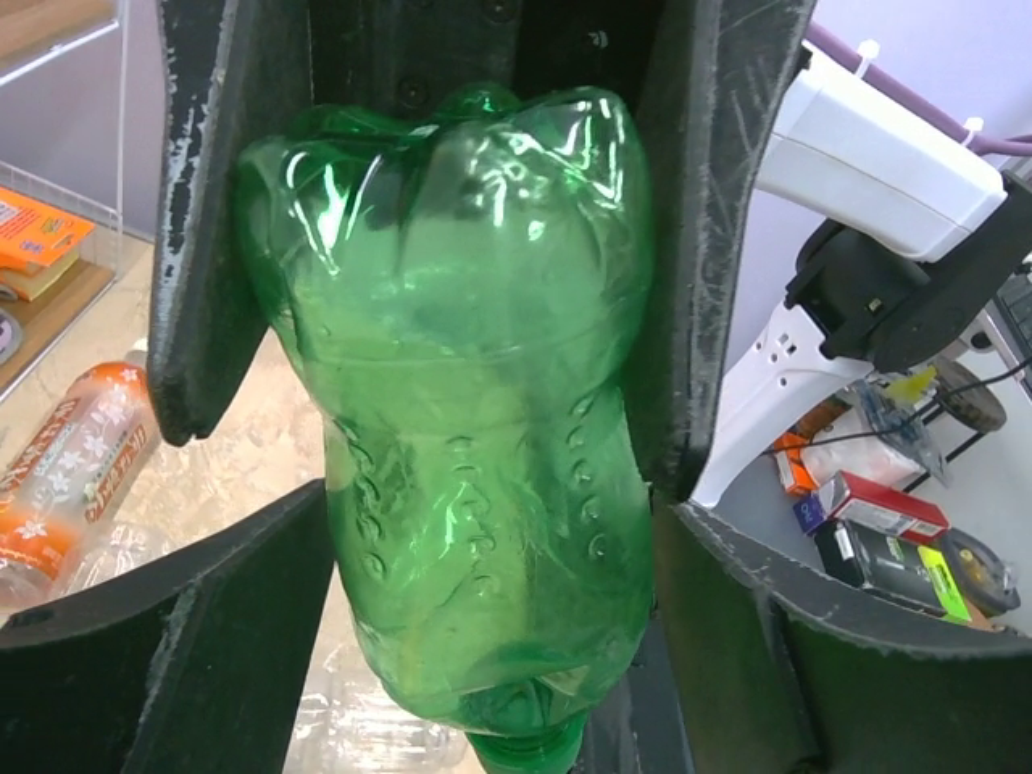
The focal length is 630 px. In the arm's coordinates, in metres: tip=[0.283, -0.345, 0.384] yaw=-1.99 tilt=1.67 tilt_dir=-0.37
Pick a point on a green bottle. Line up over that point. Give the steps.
Green bottle: at (449, 266)
Spot straight below the gripper: (491, 495)
Offset right in the image ≈ -0.034 m
Offset up in the image ≈ -0.029 m, ignoring height (the point only appears above the landing spot because of the viewpoint)
Image right, in the arm's axes = (cos(yaw), sin(yaw)) = (cos(-1.99), sin(-1.99)) = (-0.407, -0.913)
Image up, in the arm's axes = (-sin(yaw), cos(yaw)) = (0.913, -0.407)
Move = offset right × image right + offset up × image up = -0.034 × (-0.407, -0.913) + (-0.029) × (0.913, -0.407) = (-0.013, 0.043) m
Target = tip + move = (0.283, -0.345) + (-0.013, 0.043) = (0.270, -0.302) m
Length of the move = √((-0.013)² + 0.043²) = 0.045 m
Already lined up (within 0.02 m)? 0.045 ≥ 0.02, so no
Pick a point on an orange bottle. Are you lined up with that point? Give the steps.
Orange bottle: at (73, 474)
Spot straight below the gripper: (491, 495)
Offset right in the image ≈ -0.180 m
Offset up in the image ≈ 0.175 m
Image right, in the arm's axes = (cos(yaw), sin(yaw)) = (cos(-1.99), sin(-1.99)) = (-0.407, -0.913)
Image up, in the arm's axes = (-sin(yaw), cos(yaw)) = (0.913, -0.407)
Move = offset right × image right + offset up × image up = -0.180 × (-0.407, -0.913) + 0.175 × (0.913, -0.407) = (0.233, 0.093) m
Target = tip + move = (0.283, -0.345) + (0.233, 0.093) = (0.516, -0.252) m
Length of the move = √(0.233² + 0.093²) = 0.251 m
Lined up (within 0.02 m)? 0.251 ≥ 0.02, so no
